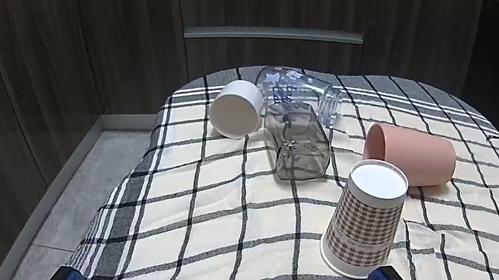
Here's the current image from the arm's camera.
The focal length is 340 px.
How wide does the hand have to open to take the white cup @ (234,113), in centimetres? Approx. 6.7 centimetres
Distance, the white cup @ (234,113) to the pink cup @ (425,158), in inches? Approx. 9.8 inches
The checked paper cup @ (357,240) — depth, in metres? Approx. 0.272 metres
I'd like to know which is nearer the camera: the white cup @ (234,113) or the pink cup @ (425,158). The pink cup
